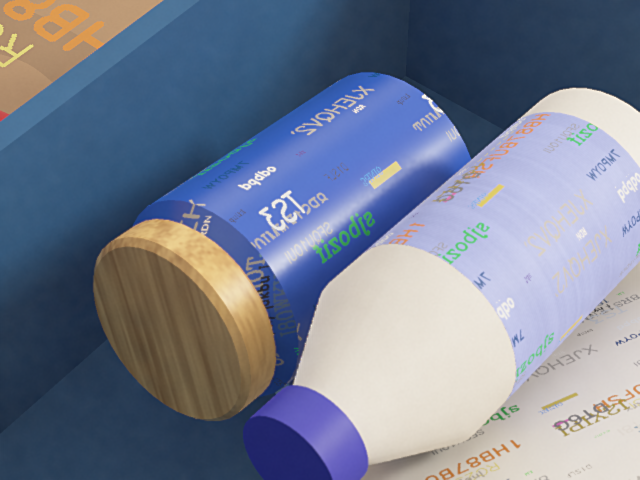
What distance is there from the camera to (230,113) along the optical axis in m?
0.530

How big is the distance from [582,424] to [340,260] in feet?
0.287

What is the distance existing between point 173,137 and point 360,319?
0.148 metres

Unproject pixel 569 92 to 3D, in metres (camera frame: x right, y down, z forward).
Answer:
(0.074, -0.044, 0.450)

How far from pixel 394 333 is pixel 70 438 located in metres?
0.173

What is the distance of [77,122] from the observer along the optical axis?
460mm

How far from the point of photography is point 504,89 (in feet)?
1.939

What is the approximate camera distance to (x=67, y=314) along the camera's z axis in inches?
20.07

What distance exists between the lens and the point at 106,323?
459 millimetres

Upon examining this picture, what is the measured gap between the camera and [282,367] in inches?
17.42

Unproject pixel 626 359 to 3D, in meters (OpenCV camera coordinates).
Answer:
(0.086, 0.033, 0.425)

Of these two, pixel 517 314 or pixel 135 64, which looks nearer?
pixel 517 314

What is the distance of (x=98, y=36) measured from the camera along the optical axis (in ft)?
2.122

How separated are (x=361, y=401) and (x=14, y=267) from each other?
0.478ft

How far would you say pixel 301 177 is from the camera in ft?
1.475

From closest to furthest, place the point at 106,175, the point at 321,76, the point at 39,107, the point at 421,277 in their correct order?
the point at 421,277 → the point at 39,107 → the point at 106,175 → the point at 321,76

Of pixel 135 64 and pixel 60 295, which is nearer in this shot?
pixel 135 64
